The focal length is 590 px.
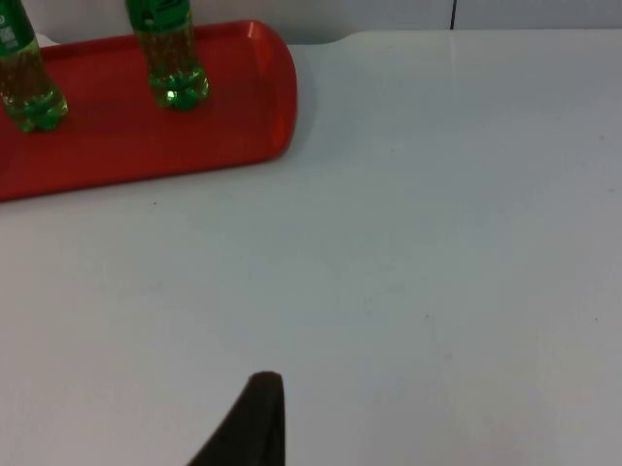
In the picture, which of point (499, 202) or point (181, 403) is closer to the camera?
point (181, 403)

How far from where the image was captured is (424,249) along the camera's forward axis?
50.9 centimetres

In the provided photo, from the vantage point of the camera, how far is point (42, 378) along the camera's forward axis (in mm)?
448

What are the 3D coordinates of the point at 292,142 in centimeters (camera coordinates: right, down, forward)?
(-1.8, -11.2, 61.1)

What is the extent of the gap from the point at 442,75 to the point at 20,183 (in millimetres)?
461

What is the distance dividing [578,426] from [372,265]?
0.631 feet

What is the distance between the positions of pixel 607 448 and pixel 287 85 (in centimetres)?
44.7

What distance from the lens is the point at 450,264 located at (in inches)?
19.53

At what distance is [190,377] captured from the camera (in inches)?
17.36

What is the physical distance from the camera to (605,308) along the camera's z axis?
18.14 inches

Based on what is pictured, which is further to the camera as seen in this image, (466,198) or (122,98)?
(122,98)

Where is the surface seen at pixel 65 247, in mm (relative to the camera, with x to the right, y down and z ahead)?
(-218, -3, 532)

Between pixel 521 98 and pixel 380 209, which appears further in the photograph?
pixel 521 98

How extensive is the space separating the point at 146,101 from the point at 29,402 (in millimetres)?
362

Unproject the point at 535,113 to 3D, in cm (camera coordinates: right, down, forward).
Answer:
(23.3, -14.2, 61.9)

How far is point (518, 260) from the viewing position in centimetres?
49.5

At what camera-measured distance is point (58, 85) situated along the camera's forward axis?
695 mm

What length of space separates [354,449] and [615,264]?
266 mm

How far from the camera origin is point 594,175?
556mm

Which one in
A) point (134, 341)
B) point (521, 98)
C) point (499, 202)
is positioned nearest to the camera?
point (134, 341)

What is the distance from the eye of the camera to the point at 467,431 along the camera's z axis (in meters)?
0.403

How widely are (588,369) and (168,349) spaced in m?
0.310

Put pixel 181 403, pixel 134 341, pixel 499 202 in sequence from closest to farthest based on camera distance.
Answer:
pixel 181 403 < pixel 134 341 < pixel 499 202
